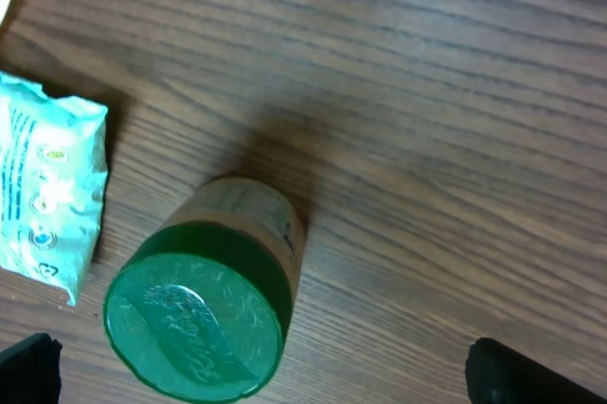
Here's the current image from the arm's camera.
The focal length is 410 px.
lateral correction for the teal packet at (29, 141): left
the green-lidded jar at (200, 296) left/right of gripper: left
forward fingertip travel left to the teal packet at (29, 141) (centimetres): 10
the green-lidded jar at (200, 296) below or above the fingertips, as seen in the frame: above
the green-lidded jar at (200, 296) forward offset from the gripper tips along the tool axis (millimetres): 37
